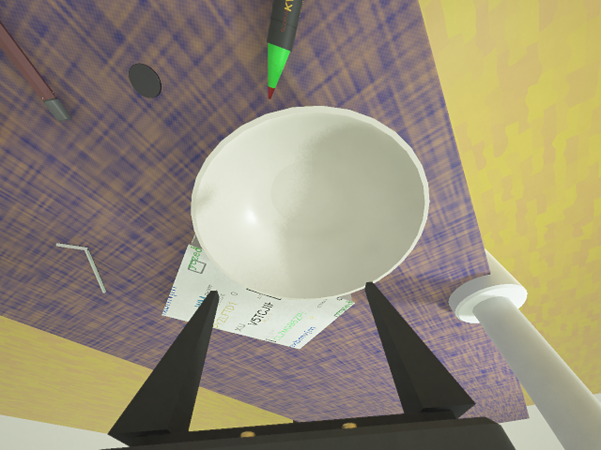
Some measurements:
1. Can you tell how far the hex key @ column 90, row 261 is from the camera? Tell me briefly.
Looks like 26 cm.
2. What's the distance from my viewpoint to the bowl @ column 310, row 202? Tell me briefly.
It's about 22 cm away.
3. distance camera point column 8, row 176
Tell me briefly.
It's roughly 20 cm from the lens.
4. Tell me the distance from the viewpoint to the book @ column 248, row 305. Tell me briefly.
Approximately 29 cm.
5. What distance is the marker @ column 281, row 37 from the camera at? Tell me briefly.
Maybe 13 cm.
6. For point column 44, row 264 and point column 397, row 171, whose distance to the camera is larger? Tell me briefly.
Point column 44, row 264, by depth.
7. If I'm looking through this camera, how far away is the coin @ column 145, row 81? Tell me briefly.
16 cm from the camera.
